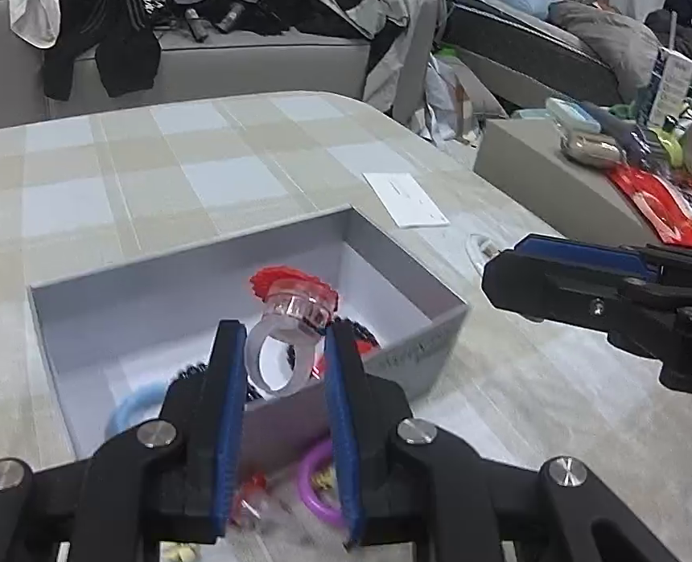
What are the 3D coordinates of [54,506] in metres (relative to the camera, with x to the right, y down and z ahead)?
(-0.046, 0.039, 0.065)

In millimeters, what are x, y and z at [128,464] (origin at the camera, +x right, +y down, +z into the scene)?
(-34, 31, 71)

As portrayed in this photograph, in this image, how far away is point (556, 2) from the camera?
180.9 cm

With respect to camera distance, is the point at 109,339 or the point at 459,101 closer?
the point at 109,339

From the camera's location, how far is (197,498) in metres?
0.072

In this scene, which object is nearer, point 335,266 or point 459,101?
point 335,266

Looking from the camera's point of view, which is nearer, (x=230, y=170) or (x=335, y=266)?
(x=335, y=266)

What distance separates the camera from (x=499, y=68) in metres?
1.859

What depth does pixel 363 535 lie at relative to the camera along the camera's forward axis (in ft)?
0.240

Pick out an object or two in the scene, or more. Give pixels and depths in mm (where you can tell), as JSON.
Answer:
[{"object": "grey box", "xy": [200, 307], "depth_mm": 253}, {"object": "white card", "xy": [405, 198], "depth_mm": 432}, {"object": "blue ring", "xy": [128, 408]}]

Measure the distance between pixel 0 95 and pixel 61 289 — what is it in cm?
100.0

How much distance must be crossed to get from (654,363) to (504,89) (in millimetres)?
1823

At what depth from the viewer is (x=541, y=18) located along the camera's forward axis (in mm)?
1813

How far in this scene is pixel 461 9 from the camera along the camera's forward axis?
6.287ft

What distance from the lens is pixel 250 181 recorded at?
0.413 meters

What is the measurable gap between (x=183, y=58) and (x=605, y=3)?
311.6 cm

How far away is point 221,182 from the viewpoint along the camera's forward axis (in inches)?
15.97

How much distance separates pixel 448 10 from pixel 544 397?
216.0cm
